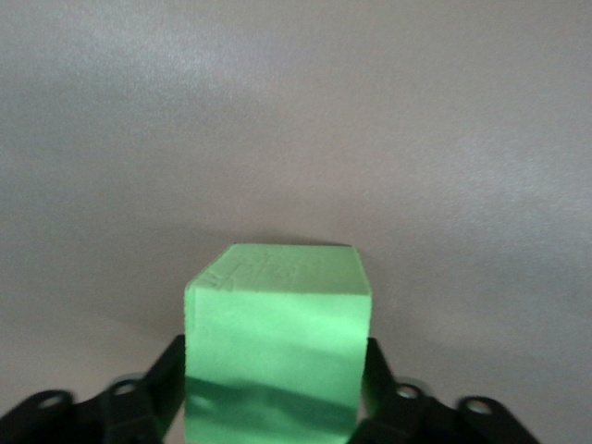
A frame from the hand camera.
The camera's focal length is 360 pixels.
- shallower of point (488, 258) and the green block at (277, 306): The green block at (277, 306)
- shallower of point (356, 392) and point (44, 171): Point (356, 392)
- shallower of point (75, 101) and point (173, 424): Point (75, 101)
- distance camera to point (485, 77): 14.9 centimetres
- point (566, 197) camera depth: 15.6 centimetres
- range the green block at (277, 306) to point (75, 101): 13.8 centimetres
- Distance (point (44, 171), point (173, 424)): 14.3 centimetres
